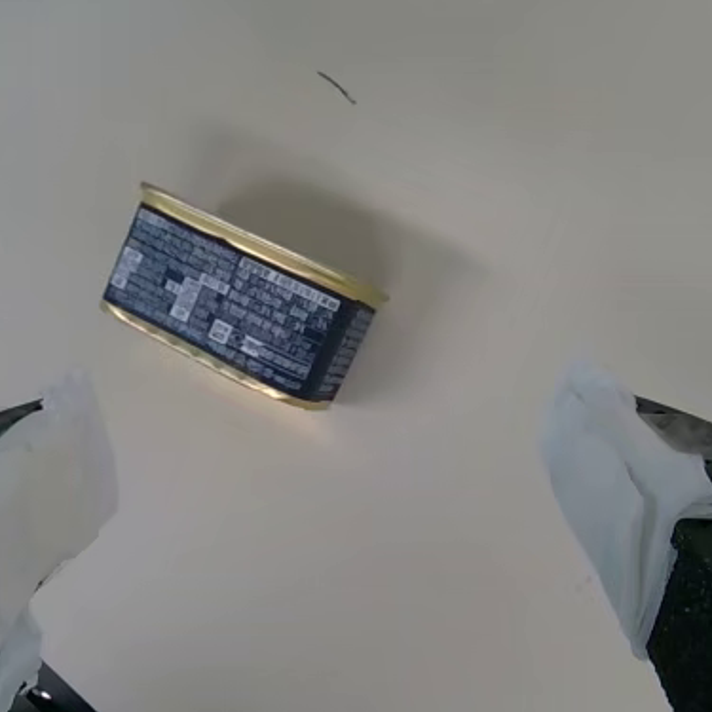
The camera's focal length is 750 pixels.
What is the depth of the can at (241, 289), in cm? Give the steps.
Actual span ≈ 4.8 cm
Endpoints: (207, 364), (264, 239)
Span in pixels = √((264 - 207)² + (364 - 239)²) = 137 px
Depth = focal length × actual span / span in pixels = 750 × 4.8 / 137 = 26.3 cm
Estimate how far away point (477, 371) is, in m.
0.296
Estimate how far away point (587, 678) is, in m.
0.279
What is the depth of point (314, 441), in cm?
31.2
